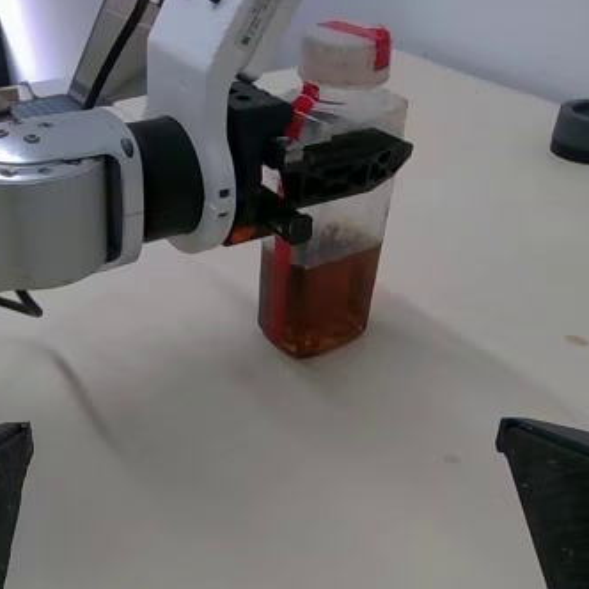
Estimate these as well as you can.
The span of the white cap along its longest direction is 3.9cm.
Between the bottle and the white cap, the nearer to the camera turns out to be the white cap.
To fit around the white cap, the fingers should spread 2.8cm.
